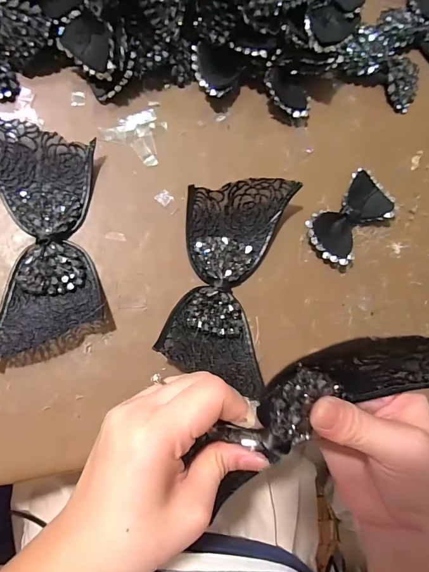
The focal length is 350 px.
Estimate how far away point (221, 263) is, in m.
0.295
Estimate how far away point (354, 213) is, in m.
0.332
